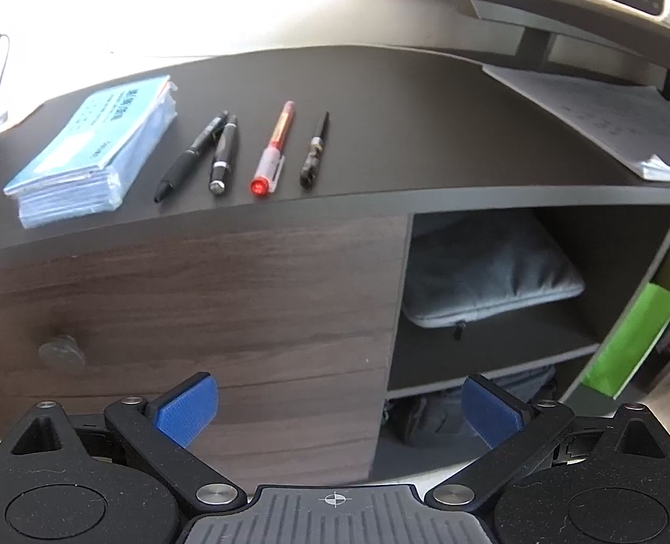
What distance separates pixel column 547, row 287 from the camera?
18.5 inches.
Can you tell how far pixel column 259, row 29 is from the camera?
20.4 inches.
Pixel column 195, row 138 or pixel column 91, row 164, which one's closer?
Pixel column 91, row 164.
